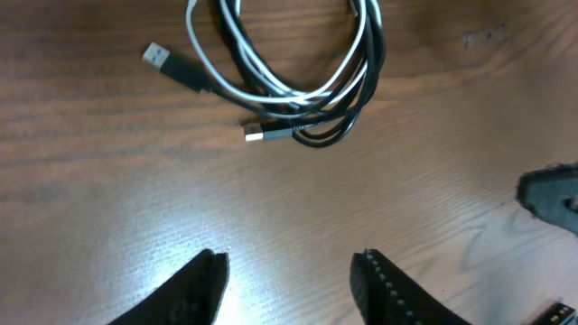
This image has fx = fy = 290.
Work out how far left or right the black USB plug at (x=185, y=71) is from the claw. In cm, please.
left 7
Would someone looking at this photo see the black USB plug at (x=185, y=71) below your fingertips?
no
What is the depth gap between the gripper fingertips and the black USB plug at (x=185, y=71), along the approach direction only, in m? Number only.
0.13
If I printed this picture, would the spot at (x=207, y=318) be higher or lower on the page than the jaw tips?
lower
